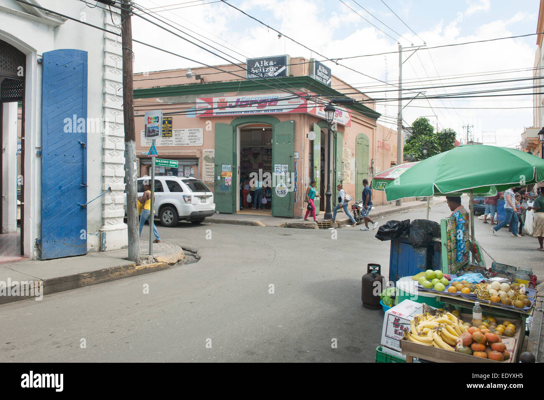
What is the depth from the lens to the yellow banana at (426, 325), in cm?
357.0
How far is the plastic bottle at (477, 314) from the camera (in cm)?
382.6
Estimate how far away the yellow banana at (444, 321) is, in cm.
360.0
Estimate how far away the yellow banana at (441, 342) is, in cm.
329.3
